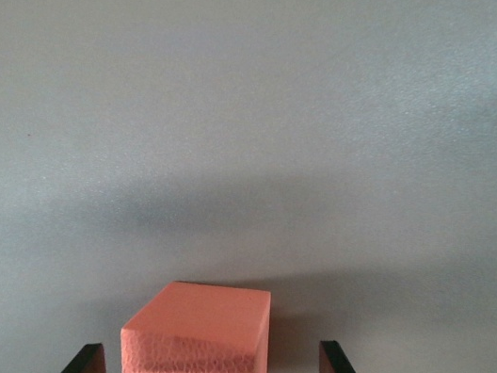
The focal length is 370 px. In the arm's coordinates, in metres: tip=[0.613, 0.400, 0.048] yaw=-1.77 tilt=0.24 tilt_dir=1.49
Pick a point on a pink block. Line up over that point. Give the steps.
Pink block: pixel (194, 345)
Where the gripper would land: (213, 347)
Offset right in the picture ≈ -0.005 m
Offset up in the picture ≈ 0.008 m
Picture right, in the arm's axes = (cos(yaw), sin(yaw)) = (cos(-1.77), sin(-1.77)) = (-0.198, -0.980)
Picture up, in the arm's axes = (-sin(yaw), cos(yaw)) = (0.980, -0.198)
Move = offset right * picture right + offset up * picture up = -0.005 * (-0.198, -0.980) + 0.008 * (0.980, -0.198) = (0.009, 0.003) m
Target = tip + move = (0.613, 0.400) + (0.009, 0.003) = (0.622, 0.403) m
Distance to move = sqrt(0.009^2 + 0.003^2) = 0.009 m
Lined up to begin with (within 0.02 m)? 0.009 < 0.02, so yes
